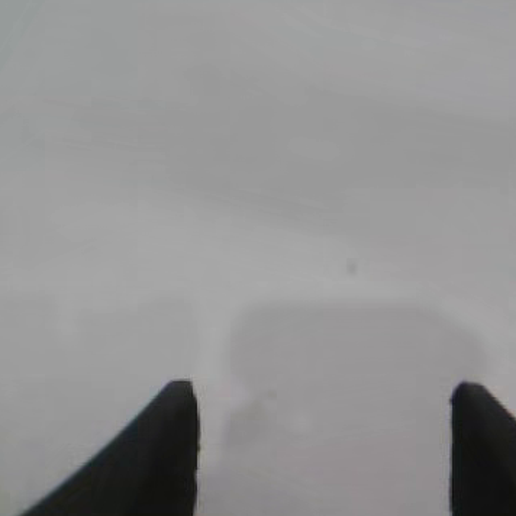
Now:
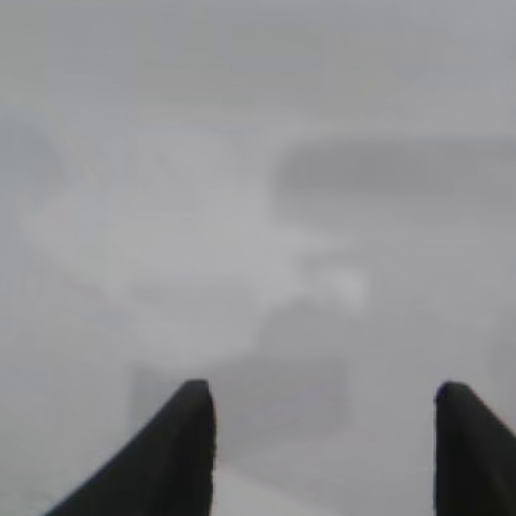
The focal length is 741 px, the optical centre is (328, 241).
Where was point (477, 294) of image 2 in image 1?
out of view
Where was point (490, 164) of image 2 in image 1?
out of view
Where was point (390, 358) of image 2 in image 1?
out of view
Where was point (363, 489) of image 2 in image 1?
out of view
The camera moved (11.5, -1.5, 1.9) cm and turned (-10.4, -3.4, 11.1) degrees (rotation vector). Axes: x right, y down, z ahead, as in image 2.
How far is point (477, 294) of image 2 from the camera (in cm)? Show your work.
Same point in image 1: out of view, so can't triangulate
Estimated depth ~ 20.7 cm
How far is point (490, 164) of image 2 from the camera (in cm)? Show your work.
Same point in image 1: out of view, so can't triangulate
Estimated depth ~ 20.6 cm
